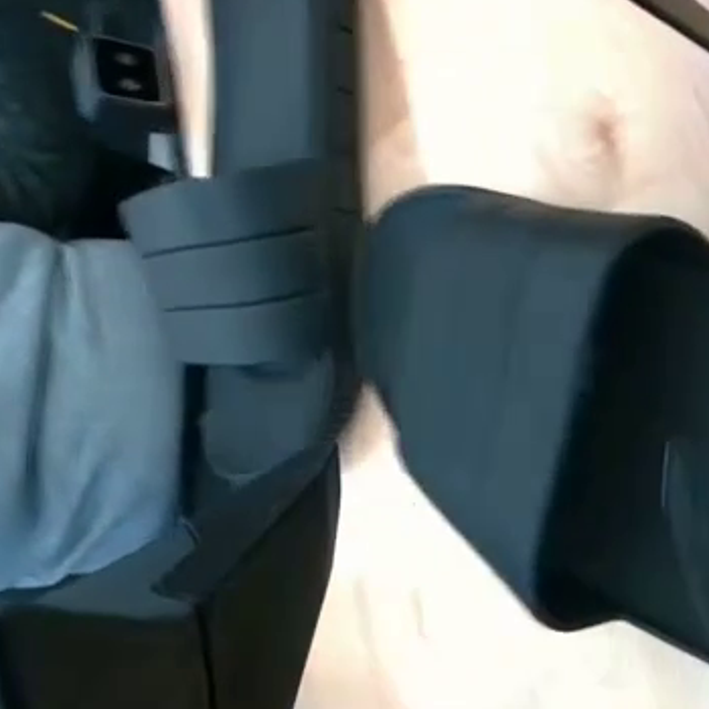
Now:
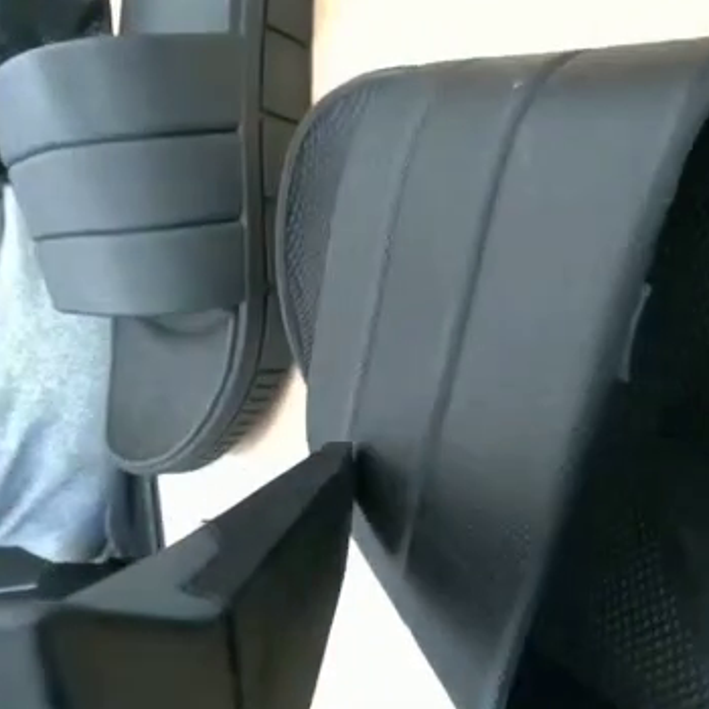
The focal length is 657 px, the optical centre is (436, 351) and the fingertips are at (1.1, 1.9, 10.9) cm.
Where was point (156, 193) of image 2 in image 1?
[262, 277]
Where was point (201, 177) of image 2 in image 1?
[294, 263]
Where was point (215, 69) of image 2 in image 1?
[307, 188]
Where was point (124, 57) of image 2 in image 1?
[244, 187]
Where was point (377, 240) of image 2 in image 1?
[445, 313]
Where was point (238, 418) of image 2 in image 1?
[326, 436]
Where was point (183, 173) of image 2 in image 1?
[281, 261]
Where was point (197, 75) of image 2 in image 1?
[293, 193]
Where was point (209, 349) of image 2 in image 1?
[301, 385]
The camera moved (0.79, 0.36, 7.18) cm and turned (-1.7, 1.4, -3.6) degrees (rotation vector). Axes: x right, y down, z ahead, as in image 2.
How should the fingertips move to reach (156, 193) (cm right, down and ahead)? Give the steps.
In image 1: (262, 277)
Lens distortion: small
Without the rotation = (262, 277) rotated by (1.7, -1.4, 3.6) degrees = (250, 245)
Parallax in x = 250 - 156 = 94 px
Pixels from centre = 250 - 436 = -186 px
Depth = (focal length * move right - pixels from centre * move ahead) / parallax = (657 * 0.79 - (-186) * 7.18) / 94 = (519.03 - (-1335.48)) / 94 = 1854.51 / 94 = 19.7 cm
Right of the camera = (x - centre x) * depth / focal length = (156 - 436) * 19.7 / 657 = -8.4 cm
Down from the camera = (y - centre y) * depth / focal length = (193 - 351) * 19.7 / 657 = -4.7 cm
Offset = (right, down, depth) - fingertips = (-8.4, -4.7, 19.7) - (1.1, 1.9, 10.9) = (-9.5, -6.6, 8.8) cm
Is that point where the fingertips would close? no
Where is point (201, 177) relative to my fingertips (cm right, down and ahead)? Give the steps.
In image 1: (294, 263)
Lens distortion: small
Without the rotation = (294, 263) rotated by (1.7, -1.4, 3.6) degrees = (283, 233)
Parallax in x = 283 - 201 = 82 px
Pixels from centre = 283 - 436 = -153 px
Depth = (focal length * move right - pixels from centre * move ahead) / parallax = (657 * 0.79 - (-153) * 7.18) / 82 = (519.03 - (-1098.54)) / 82 = 1617.57 / 82 = 19.7 cm
Right of the camera = (x - centre x) * depth / focal length = (201 - 436) * 19.7 / 657 = -7.0 cm
Down from the camera = (y - centre y) * depth / focal length = (177 - 351) * 19.7 / 657 = -5.2 cm
Offset = (right, down, depth) - fingertips = (-7.0, -5.2, 19.7) - (1.1, 1.9, 10.9) = (-8.1, -7.1, 8.8) cm
Is that point where the fingertips would close? no
